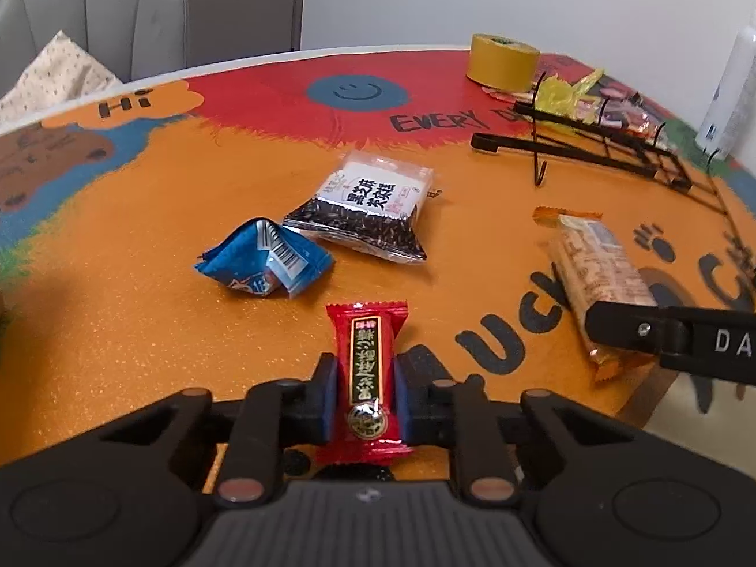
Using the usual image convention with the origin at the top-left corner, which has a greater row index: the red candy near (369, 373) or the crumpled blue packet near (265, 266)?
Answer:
the red candy
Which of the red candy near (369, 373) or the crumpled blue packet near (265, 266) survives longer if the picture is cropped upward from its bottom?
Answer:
the crumpled blue packet
